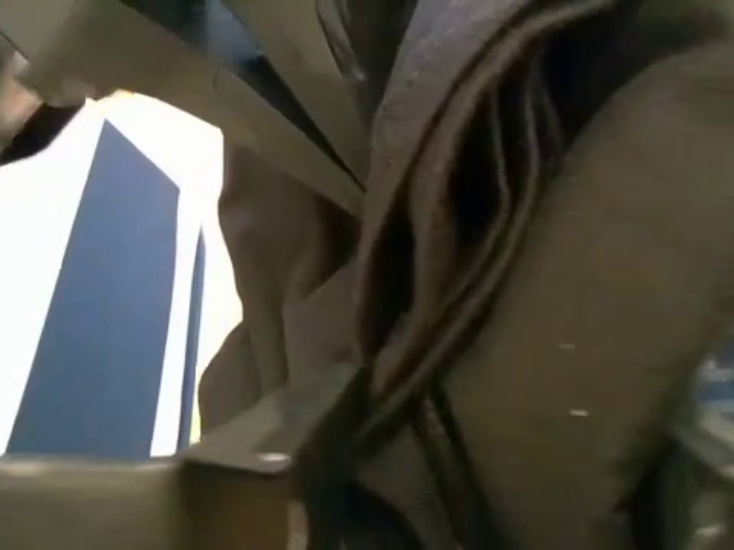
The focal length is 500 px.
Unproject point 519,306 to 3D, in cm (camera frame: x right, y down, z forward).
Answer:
(2.4, 0.5, 7.5)

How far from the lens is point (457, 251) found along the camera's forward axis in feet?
0.264

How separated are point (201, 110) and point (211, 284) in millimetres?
242

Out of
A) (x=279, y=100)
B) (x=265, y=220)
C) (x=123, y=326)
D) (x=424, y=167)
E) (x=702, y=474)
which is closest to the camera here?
(x=702, y=474)

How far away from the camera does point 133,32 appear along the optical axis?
0.091 m

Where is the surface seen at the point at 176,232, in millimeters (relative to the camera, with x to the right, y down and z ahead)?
(-123, -27, 334)

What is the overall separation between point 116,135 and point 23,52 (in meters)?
0.259

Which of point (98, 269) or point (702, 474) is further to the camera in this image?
point (98, 269)

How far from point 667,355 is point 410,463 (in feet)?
0.150

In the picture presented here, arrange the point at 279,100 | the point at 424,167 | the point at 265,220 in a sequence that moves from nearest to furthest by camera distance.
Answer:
1. the point at 424,167
2. the point at 279,100
3. the point at 265,220

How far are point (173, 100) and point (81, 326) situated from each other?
18.2 centimetres

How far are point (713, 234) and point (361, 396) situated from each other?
0.062 metres

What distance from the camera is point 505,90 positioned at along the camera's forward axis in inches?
2.96

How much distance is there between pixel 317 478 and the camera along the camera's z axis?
71 mm

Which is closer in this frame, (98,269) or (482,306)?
(482,306)

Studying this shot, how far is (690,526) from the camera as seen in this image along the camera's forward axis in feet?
0.195

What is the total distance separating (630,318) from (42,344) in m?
0.237

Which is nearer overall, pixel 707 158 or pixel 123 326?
pixel 707 158

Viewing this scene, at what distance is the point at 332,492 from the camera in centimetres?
7.8

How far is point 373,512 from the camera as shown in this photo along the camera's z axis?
0.089 metres

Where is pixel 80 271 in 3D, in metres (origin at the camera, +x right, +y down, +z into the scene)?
(-0.141, -0.002, 0.255)

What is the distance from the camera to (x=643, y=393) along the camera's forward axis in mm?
67

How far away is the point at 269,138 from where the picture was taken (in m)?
0.102
